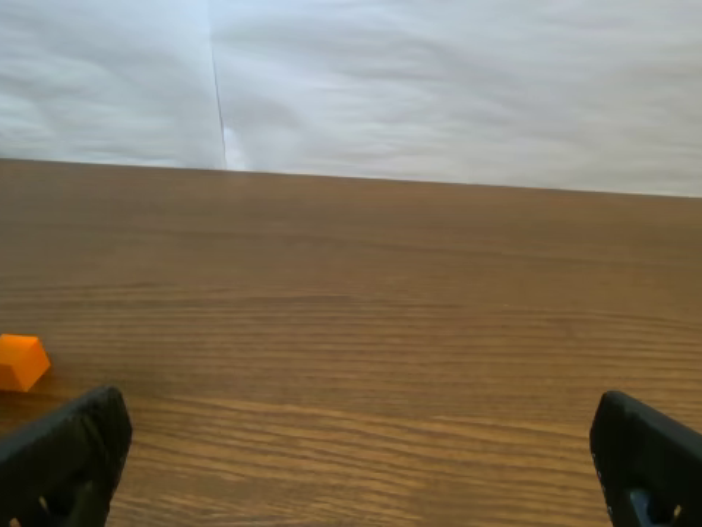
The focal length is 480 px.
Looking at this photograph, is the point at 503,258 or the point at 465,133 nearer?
the point at 503,258

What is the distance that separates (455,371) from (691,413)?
0.516 feet

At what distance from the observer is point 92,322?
0.385 meters

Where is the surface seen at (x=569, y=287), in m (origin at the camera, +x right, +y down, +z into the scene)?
(0.202, 0.022, 0.436)

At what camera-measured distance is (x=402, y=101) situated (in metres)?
0.582

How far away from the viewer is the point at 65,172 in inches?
25.14

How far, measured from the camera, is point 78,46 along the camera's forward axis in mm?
584

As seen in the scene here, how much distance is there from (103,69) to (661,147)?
69.6 centimetres

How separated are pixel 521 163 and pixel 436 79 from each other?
0.503 feet

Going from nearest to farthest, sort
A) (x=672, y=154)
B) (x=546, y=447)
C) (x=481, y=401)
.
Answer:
(x=546, y=447) < (x=481, y=401) < (x=672, y=154)

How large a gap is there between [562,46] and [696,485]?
569 mm

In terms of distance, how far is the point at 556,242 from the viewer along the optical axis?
0.506 meters

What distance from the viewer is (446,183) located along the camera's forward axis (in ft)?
2.075

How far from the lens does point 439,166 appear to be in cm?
62.1

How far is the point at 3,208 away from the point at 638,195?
770mm

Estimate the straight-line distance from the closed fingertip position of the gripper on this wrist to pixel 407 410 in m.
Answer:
0.226

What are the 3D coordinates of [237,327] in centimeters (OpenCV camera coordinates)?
(-9.0, 5.1, 38.5)

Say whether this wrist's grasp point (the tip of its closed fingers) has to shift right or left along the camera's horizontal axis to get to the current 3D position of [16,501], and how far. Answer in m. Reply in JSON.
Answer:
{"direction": "left", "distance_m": 0.050}

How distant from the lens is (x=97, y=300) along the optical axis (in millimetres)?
409

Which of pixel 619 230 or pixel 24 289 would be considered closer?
pixel 24 289

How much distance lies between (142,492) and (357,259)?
0.275 metres

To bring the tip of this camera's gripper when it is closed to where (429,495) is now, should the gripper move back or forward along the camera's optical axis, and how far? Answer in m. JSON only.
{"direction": "forward", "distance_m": 0.164}

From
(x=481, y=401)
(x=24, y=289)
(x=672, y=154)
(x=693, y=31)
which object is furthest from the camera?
(x=672, y=154)

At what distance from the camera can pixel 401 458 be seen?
0.927ft

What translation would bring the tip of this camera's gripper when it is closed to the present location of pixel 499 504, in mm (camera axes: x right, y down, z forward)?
(79, 100, 159)

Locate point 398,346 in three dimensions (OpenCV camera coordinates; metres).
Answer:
(0.037, 0.064, 0.367)

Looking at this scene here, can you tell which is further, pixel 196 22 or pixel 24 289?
pixel 196 22
